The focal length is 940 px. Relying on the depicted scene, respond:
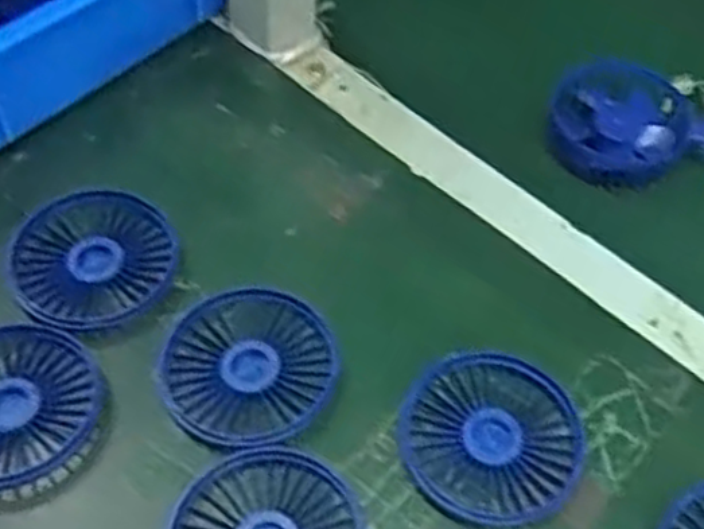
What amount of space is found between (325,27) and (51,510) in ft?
1.165

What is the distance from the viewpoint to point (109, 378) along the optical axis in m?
0.479

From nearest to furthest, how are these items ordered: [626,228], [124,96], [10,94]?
[10,94] < [124,96] < [626,228]

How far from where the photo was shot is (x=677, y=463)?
17.94 inches

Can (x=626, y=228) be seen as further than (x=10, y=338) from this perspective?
Yes

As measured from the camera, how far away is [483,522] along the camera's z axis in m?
0.438

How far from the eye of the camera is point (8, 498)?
44.7 cm

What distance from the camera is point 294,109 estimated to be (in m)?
0.596

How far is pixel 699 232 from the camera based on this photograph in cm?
92.6

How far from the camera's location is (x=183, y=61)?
613mm

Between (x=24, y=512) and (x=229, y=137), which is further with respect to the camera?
(x=229, y=137)

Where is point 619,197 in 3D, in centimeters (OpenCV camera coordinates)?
(26.2, -6.6, 91.4)

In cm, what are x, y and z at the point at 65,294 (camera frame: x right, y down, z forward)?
(-15.2, 1.6, 50.7)

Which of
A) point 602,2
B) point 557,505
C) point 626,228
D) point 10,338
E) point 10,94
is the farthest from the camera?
point 626,228

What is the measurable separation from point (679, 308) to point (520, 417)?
0.126 m

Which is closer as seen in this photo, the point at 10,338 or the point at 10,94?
the point at 10,338

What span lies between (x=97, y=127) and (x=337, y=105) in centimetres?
14.8

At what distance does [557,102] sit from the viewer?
23.72 inches

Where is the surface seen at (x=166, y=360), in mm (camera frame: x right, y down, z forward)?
(-93, 48, 477)

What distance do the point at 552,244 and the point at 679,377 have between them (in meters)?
0.104

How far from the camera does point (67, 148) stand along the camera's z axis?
56.8 cm

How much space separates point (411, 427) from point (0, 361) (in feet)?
0.683

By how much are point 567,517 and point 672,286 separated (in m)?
0.572
